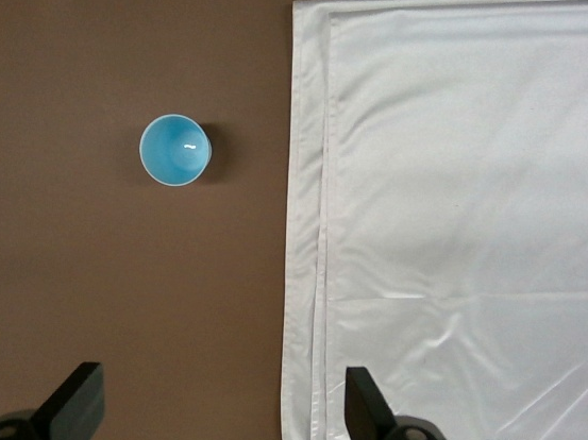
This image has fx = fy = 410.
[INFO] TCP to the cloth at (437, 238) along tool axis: 14 in
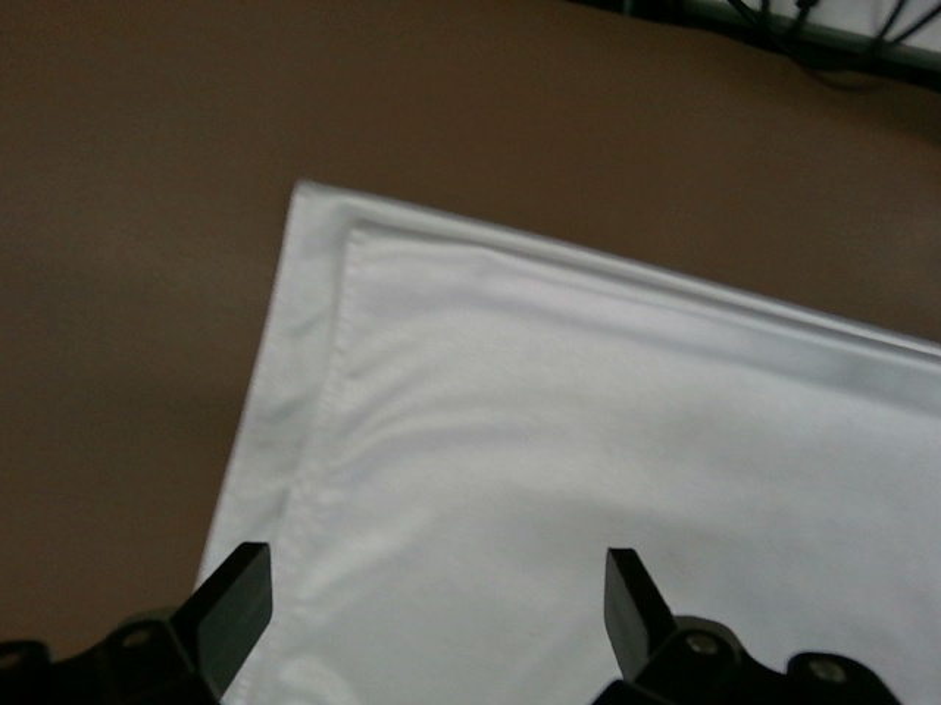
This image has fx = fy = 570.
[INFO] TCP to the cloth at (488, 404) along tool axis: 8 in
